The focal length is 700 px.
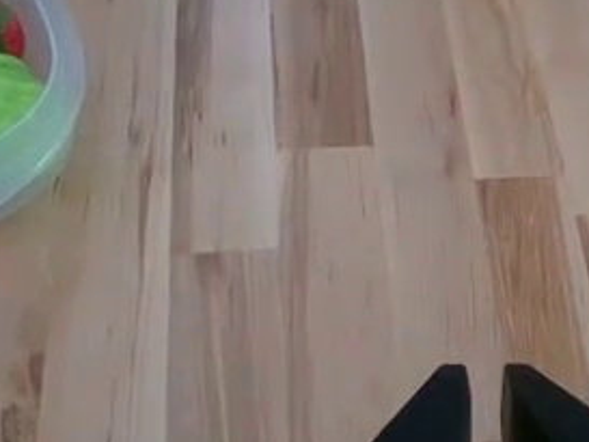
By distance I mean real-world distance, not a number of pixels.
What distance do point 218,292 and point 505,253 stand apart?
121 millimetres

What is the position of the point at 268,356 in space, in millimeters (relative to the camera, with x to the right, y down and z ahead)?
(-9, 53, 274)

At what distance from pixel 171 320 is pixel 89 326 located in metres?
0.030

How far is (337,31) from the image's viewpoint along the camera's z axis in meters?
0.355

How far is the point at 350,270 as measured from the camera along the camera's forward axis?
291mm

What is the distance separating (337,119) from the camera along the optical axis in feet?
1.078

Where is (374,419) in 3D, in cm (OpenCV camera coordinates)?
(3.0, 7.6, 26.0)

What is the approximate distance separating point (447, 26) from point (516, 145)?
0.077 metres

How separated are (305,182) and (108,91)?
0.099 m

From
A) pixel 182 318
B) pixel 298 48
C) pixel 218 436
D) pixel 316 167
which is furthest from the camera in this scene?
pixel 298 48

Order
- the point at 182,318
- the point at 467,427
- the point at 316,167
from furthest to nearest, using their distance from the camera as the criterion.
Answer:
1. the point at 316,167
2. the point at 182,318
3. the point at 467,427

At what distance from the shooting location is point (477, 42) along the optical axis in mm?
351

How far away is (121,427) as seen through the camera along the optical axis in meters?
0.263

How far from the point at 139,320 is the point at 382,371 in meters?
0.096

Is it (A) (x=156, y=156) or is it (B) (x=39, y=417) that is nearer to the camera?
(B) (x=39, y=417)

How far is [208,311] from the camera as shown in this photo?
285 mm

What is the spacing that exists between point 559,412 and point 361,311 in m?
0.203

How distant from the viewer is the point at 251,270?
292 mm

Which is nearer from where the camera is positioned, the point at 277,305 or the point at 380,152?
the point at 277,305

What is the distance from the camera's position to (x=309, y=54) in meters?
0.347

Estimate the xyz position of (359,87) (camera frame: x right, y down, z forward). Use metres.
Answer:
(0.032, -0.063, 0.337)

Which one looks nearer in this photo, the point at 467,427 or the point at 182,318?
the point at 467,427

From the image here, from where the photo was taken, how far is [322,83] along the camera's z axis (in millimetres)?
339
